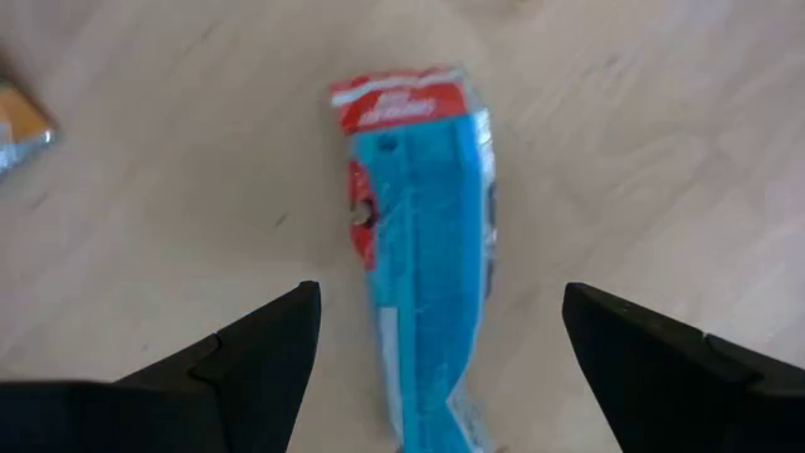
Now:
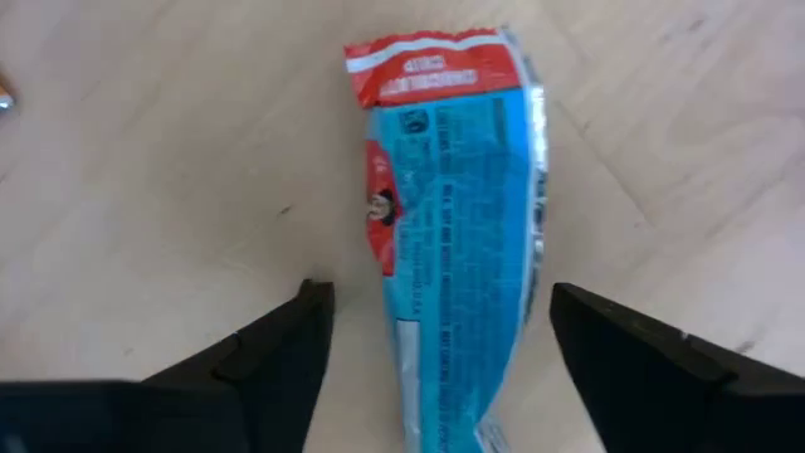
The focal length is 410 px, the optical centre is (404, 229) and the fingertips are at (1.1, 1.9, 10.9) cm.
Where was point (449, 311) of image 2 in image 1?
[420, 296]
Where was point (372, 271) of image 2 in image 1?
[356, 266]
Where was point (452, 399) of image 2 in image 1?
[425, 371]
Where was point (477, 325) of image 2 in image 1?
[445, 306]
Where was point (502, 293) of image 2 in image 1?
[464, 280]
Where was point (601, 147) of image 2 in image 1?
[544, 159]
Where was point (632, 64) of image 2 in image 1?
[563, 93]
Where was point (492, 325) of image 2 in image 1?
[457, 306]
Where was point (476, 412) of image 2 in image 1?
[447, 382]
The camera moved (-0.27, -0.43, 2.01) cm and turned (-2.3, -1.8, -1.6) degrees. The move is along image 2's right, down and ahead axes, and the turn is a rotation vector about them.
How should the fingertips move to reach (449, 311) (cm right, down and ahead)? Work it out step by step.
In image 1: (420, 296)
Lens distortion: small
Without the rotation = (420, 296) rotated by (2.3, 1.8, 1.6) degrees = (431, 280)
Shift in y = 280 - 311 = -31 px
Pixels from centre = 280 - 229 = 51 px
Depth = (focal length * move down - pixels from centre * move ahead) / shift = (410 * (-0.43) - 51 * 2.01) / (-31) = (-176.3 - 102.51) / (-31) = -278.81 / (-31) = 9.0 cm
Right of the camera = (x - centre x) * depth / focal length = (449 - 404) * 9.0 / 410 = 1.0 cm
Down from the camera = (y - centre y) * depth / focal length = (311 - 229) * 9.0 / 410 = 1.8 cm
Offset = (right, down, depth) - fingertips = (1.0, 1.8, 9.0) - (1.1, 1.9, 10.9) = (-0.1, -0.1, -1.9) cm
Between the fingers? yes
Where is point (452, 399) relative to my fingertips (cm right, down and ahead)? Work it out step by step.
In image 1: (425, 371)
Lens distortion: small
Without the rotation = (425, 371) rotated by (2.3, 1.8, 1.6) degrees = (434, 354)
Shift in y = 354 - 399 = -45 px
Pixels from centre = 354 - 229 = 125 px
Depth = (focal length * move down - pixels from centre * move ahead) / shift = (410 * (-0.43) - 125 * 2.01) / (-45) = (-176.3 - 251.25) / (-45) = -427.55 / (-45) = 9.5 cm
Right of the camera = (x - centre x) * depth / focal length = (452 - 404) * 9.5 / 410 = 1.1 cm
Down from the camera = (y - centre y) * depth / focal length = (399 - 229) * 9.5 / 410 = 3.9 cm
Offset = (right, down, depth) - fingertips = (1.1, 3.9, 9.5) - (1.1, 1.9, 10.9) = (0.0, 2.0, -1.4) cm
Between the fingers? maybe
